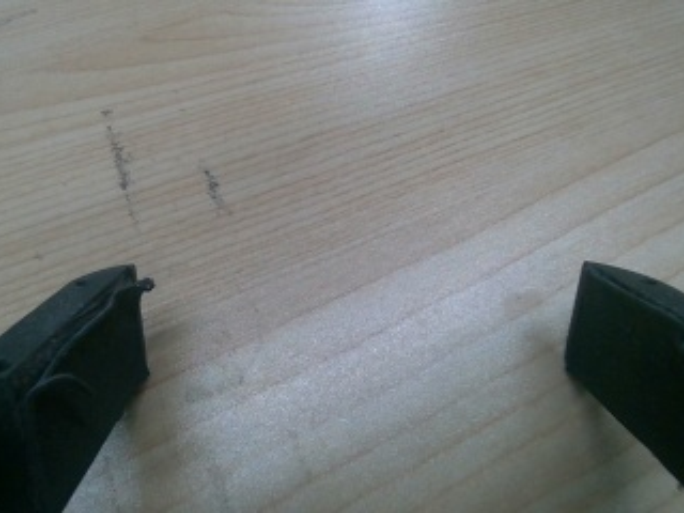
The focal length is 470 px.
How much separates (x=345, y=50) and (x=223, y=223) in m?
0.07

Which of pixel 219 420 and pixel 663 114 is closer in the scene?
pixel 219 420

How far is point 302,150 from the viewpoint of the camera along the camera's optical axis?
0.12 metres

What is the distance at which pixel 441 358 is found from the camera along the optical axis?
0.334 ft

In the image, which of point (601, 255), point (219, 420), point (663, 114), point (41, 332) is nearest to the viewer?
point (41, 332)

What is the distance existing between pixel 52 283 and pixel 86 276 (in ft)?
0.12

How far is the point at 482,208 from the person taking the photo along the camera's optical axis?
0.395 feet

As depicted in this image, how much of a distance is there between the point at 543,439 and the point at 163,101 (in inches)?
5.03

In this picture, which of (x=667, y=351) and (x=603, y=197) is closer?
(x=667, y=351)

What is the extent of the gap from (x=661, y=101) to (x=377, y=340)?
112 mm

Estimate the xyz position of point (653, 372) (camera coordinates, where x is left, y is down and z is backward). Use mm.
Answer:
(-46, 17, -73)

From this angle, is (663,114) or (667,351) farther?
(663,114)

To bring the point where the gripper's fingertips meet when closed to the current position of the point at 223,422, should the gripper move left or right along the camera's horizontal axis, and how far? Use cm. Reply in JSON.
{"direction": "left", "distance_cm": 2.4}

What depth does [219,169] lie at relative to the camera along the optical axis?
0.397 ft

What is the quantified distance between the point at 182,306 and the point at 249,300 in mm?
15

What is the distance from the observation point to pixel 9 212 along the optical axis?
11.2 centimetres

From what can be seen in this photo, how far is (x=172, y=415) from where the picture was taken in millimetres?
93

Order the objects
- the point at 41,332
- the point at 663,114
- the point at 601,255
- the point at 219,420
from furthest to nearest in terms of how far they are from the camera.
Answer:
1. the point at 663,114
2. the point at 601,255
3. the point at 219,420
4. the point at 41,332

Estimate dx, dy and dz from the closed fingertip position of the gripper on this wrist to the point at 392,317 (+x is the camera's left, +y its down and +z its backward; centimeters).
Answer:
(-1.1, 0.6, 0.9)

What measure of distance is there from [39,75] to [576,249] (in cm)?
15.8

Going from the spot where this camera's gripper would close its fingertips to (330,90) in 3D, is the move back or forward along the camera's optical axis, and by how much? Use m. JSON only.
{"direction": "forward", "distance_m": 0.022}

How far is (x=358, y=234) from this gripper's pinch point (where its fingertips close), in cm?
1.4

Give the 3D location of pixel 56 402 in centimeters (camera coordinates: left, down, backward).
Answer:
(3.8, 2.0, -5.9)

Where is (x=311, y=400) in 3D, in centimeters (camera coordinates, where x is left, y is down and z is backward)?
(0.7, 3.0, -9.6)

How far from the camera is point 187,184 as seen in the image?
4.66 inches

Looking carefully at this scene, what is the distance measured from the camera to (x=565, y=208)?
0.400ft

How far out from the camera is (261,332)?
0.334 ft
